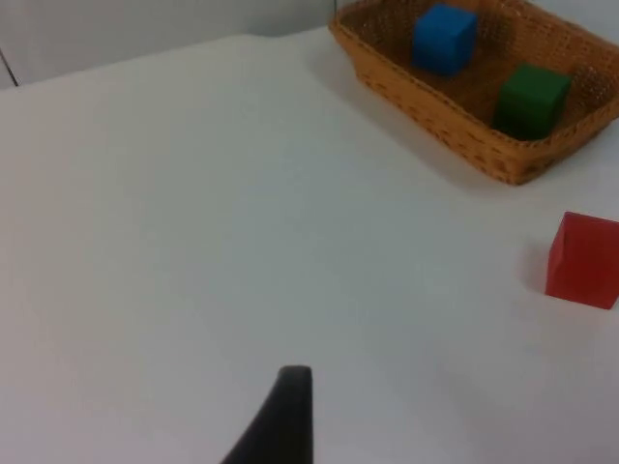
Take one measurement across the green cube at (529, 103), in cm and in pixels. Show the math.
Actual span ≈ 6.3 cm
Edge pixels: (499, 94), (561, 113)
Span in the image = sqrt((561 - 499)^2 + (113 - 94)^2) = 65 px
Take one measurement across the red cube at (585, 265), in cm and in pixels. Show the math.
Actual span ≈ 6.7 cm
Edge pixels: (578, 302), (595, 218)
Span in the image = sqrt((595 - 578)^2 + (302 - 218)^2) = 86 px
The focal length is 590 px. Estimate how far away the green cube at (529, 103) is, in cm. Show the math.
Depth = focal length * actual span / span in the image = 590 * 6.3 / 65 = 57.2 cm
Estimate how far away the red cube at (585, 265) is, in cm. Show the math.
Depth = focal length * actual span / span in the image = 590 * 6.7 / 86 = 46.0 cm
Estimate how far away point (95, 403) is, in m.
0.426
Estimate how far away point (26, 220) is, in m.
0.545
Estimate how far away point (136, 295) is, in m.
0.487
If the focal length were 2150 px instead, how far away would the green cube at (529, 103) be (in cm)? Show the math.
Depth = focal length * actual span / span in the image = 2150 * 6.3 / 65 = 208.4 cm
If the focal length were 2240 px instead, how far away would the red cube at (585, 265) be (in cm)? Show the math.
Depth = focal length * actual span / span in the image = 2240 * 6.7 / 86 = 174.5 cm
